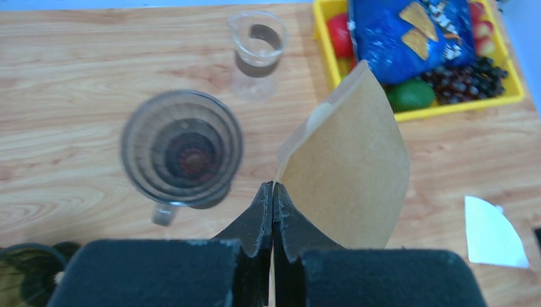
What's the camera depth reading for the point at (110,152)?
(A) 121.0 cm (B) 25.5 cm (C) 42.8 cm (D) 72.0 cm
(C)
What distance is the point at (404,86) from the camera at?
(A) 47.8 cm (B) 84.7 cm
(A)
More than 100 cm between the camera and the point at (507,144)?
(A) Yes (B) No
(B)
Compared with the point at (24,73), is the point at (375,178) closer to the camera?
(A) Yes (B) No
(A)
